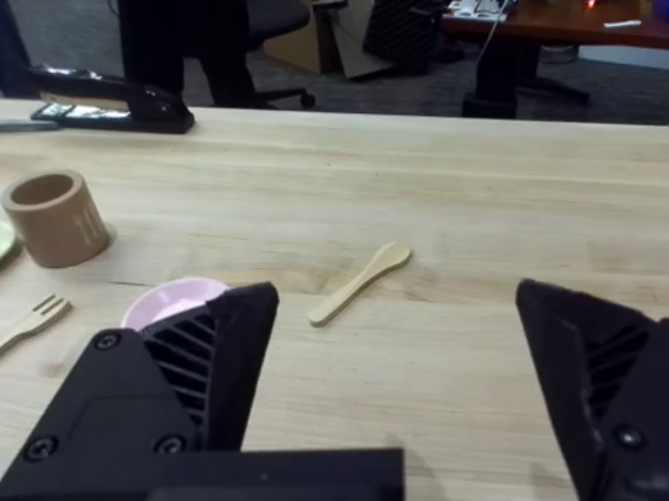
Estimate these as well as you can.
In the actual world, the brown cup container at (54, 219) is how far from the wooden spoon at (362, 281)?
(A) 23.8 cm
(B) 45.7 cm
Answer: (A) 23.8 cm
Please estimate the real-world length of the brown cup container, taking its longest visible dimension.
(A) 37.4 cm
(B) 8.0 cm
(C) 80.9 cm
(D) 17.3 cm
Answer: (B) 8.0 cm
